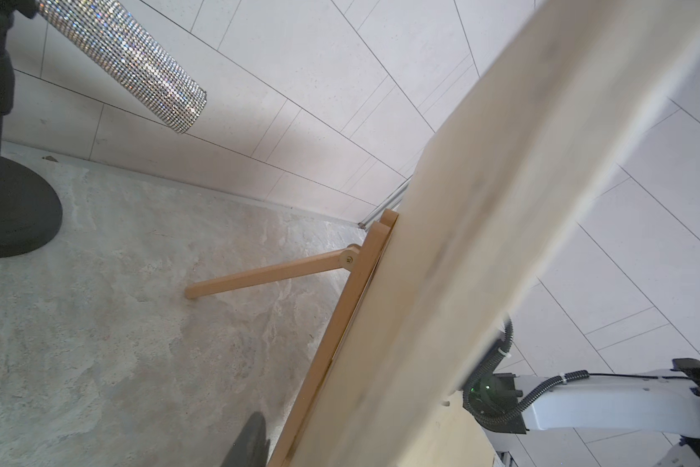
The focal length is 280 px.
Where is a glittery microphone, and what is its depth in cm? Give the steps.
Location: (92, 20)
Edge pixels: (105, 70), (142, 27)
Span in the image = sqrt((142 - 105)**2 + (70 - 27)**2) = 57 px
Physical span ~ 3.7 cm
Depth = focal length * physical span / span in the image = 280 * 3.7 / 57 = 18.2 cm
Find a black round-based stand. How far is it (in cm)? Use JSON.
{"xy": [6, 222], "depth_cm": 26.0}
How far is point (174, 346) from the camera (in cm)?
31.3
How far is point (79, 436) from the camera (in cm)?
22.4
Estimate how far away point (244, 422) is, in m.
0.317
